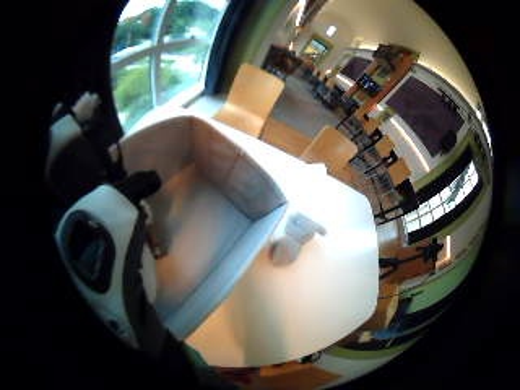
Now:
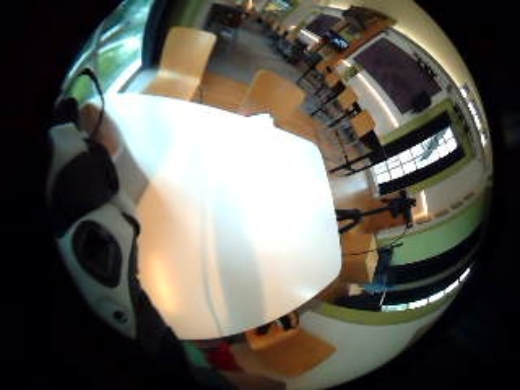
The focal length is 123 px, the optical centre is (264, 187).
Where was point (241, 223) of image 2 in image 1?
[323, 269]
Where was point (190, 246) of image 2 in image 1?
[284, 287]
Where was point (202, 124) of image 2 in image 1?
[295, 176]
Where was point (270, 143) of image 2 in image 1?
[342, 200]
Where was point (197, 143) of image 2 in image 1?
[294, 195]
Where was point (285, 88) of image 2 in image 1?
[346, 145]
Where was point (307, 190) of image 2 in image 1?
[365, 243]
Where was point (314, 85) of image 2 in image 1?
[351, 131]
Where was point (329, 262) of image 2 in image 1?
[369, 305]
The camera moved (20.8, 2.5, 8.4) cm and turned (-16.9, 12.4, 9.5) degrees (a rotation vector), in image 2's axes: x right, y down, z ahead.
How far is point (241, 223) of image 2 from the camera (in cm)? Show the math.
Match in image 1: (323, 269)
Lens distortion: too large to triangulate
Estimated depth ≈ 33.8 cm
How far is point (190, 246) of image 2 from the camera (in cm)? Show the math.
Match in image 1: (284, 287)
Lens distortion: too large to triangulate
Estimated depth ≈ 25.9 cm
